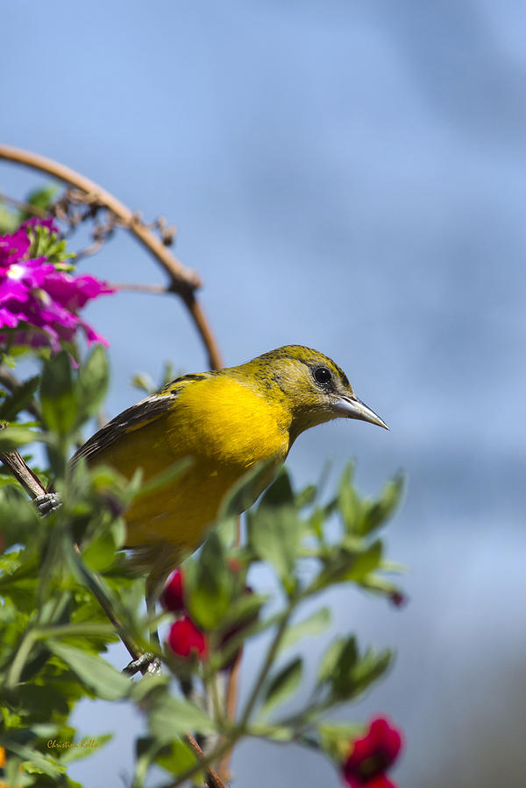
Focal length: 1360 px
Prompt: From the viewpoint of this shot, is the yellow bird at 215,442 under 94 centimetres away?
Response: Yep.

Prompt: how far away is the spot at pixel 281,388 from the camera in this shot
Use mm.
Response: Looks like 459 millimetres.

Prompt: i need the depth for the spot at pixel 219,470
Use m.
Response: 0.397 metres.

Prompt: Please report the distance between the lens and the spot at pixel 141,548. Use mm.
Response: Depth: 407 millimetres.

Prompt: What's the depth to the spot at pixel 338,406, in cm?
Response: That's 47.4 centimetres.

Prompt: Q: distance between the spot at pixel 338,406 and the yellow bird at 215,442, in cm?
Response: My estimate is 8.5 centimetres.

